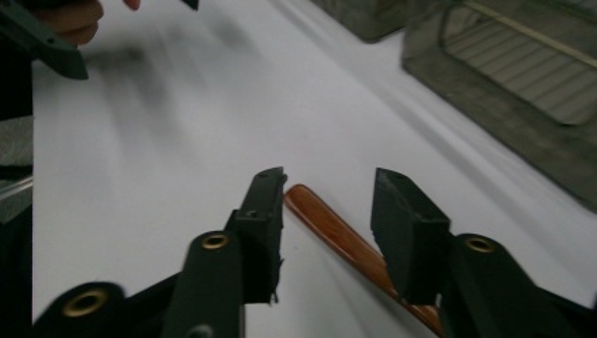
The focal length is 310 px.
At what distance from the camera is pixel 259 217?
70 mm

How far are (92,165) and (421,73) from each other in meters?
0.23

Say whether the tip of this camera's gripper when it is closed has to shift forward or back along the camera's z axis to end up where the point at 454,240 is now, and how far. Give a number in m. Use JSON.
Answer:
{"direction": "back", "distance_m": 0.044}

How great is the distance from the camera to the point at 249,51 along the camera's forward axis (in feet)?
0.85

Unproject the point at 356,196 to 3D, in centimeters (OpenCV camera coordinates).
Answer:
(3.2, 1.5, 16.7)

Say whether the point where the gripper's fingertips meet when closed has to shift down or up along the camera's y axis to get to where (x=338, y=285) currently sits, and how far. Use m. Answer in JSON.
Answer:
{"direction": "down", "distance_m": 0.047}

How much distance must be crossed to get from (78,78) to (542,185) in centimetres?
24.7

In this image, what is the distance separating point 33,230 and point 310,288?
173mm

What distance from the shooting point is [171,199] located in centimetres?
18.3

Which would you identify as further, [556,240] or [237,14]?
[237,14]

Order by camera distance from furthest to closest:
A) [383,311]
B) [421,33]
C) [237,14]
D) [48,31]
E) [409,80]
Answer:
1. [237,14]
2. [409,80]
3. [421,33]
4. [48,31]
5. [383,311]

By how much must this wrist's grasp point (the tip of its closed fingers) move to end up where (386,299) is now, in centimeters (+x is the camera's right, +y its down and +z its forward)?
(3.0, 5.1, 2.3)

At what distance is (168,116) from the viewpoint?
226 mm

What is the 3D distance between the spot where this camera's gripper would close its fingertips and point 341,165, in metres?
0.07

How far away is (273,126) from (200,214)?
0.244 feet

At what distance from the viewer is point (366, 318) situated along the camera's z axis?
132 millimetres

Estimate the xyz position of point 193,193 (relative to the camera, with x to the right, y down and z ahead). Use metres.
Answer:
(-0.062, 0.015, 0.183)

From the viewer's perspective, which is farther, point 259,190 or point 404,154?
point 404,154

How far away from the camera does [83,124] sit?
0.769 feet

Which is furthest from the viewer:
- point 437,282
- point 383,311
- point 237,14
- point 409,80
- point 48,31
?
point 237,14

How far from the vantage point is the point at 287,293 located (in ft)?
0.47

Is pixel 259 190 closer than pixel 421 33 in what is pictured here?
Yes

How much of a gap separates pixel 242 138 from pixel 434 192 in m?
0.12

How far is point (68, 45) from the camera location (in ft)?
0.50

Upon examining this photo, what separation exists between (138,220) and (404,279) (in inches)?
6.20

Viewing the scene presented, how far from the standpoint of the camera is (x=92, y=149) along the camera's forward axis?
0.22 meters

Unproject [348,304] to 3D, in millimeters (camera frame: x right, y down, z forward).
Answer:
(22, 61, 136)
